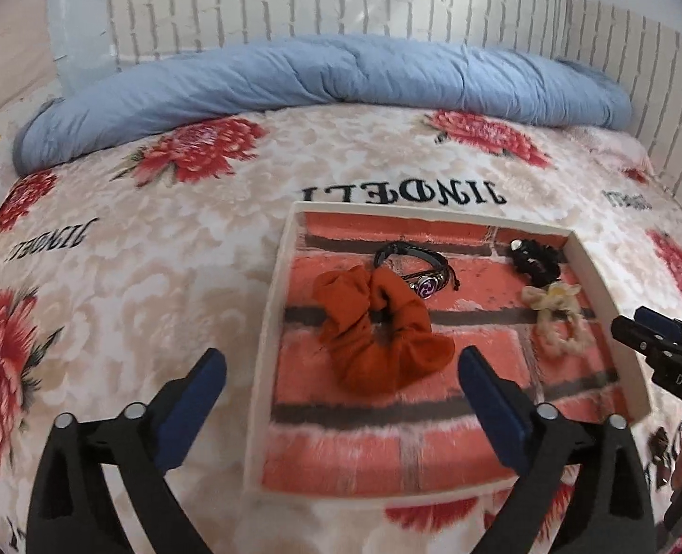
the surface at (188,218) depth estimate: 30.5 cm
camera range to the surface at (188,468): 14.3 cm
depth offset the surface at (382,230) relative to the surface at (199,310): 6.0 cm
the surface at (431,232) depth: 28.6 cm
